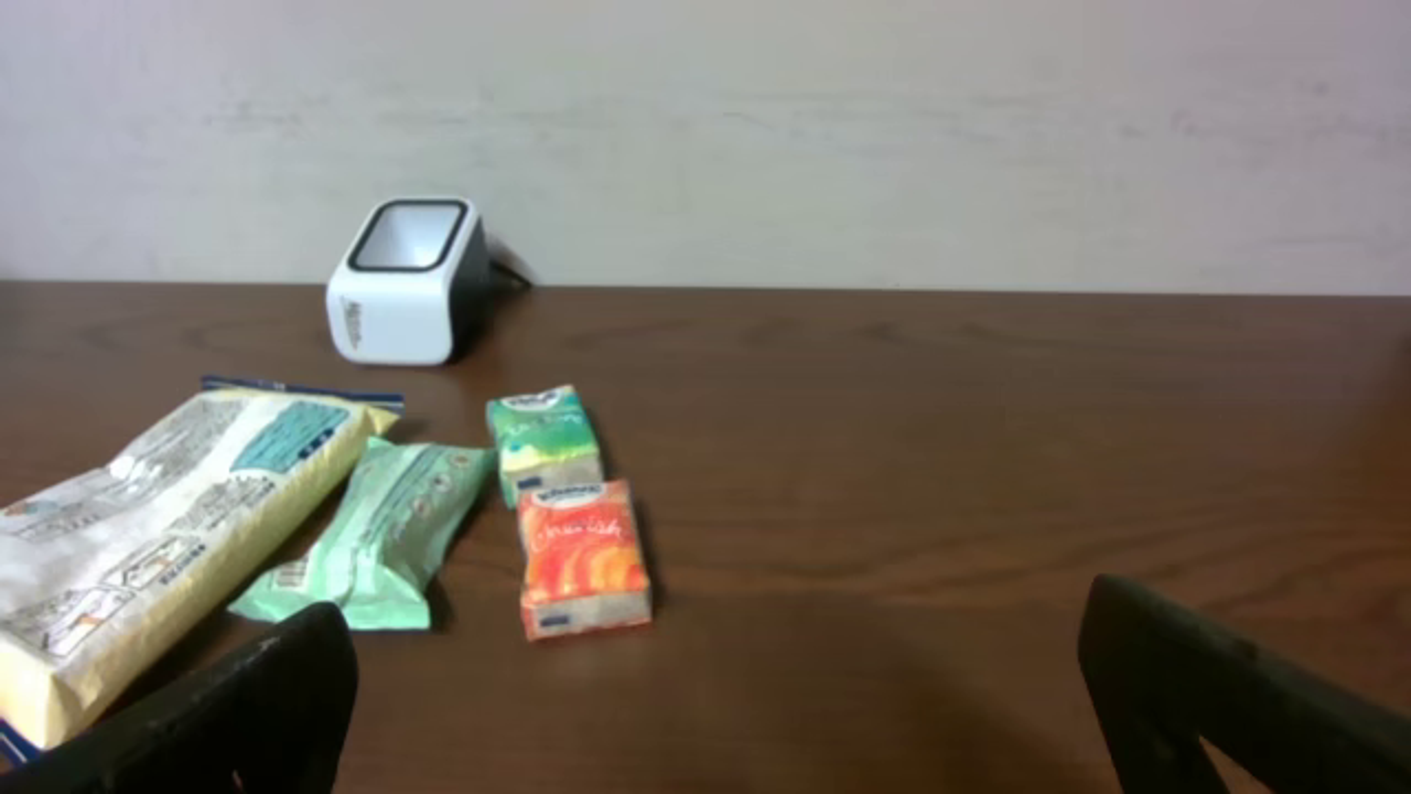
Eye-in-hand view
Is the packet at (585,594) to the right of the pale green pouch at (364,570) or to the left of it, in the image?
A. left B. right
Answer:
B. right
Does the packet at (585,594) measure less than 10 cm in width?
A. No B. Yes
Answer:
B. Yes
